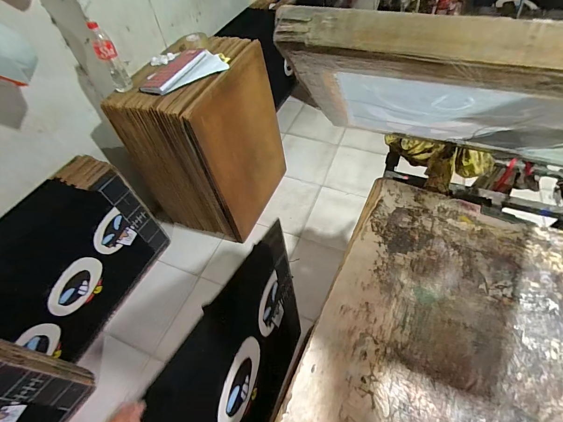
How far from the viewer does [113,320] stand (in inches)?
54.11

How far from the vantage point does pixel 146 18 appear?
1.21 m

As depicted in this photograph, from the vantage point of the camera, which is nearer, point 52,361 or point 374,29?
point 374,29

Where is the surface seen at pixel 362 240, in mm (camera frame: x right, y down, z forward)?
(200, 73, 723)

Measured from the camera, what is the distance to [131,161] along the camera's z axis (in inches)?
56.55

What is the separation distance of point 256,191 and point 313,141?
70.3 cm

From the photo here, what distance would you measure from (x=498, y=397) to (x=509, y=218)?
426 millimetres

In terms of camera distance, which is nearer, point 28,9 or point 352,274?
point 352,274

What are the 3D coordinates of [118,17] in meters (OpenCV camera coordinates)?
(-0.607, -0.720, 1.092)

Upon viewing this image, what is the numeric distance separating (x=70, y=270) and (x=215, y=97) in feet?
2.92

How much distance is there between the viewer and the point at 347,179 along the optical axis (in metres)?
1.90

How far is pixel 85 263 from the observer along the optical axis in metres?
1.22

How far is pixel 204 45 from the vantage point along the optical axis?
1.29 m

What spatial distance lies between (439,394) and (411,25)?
0.59 meters

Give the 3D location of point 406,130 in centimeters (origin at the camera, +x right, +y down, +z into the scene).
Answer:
(26.0, -16.7, 60.7)

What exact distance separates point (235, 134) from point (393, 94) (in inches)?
38.72

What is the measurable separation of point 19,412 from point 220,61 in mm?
1454

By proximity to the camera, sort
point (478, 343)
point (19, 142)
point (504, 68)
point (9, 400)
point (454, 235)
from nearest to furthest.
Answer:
point (504, 68)
point (478, 343)
point (454, 235)
point (9, 400)
point (19, 142)

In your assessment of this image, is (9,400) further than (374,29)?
Yes

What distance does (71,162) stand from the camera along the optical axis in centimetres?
121.9

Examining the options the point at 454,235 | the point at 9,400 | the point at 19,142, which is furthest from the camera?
the point at 19,142

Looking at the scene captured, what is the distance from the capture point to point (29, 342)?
1.11 metres

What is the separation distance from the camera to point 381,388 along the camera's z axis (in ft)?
1.76
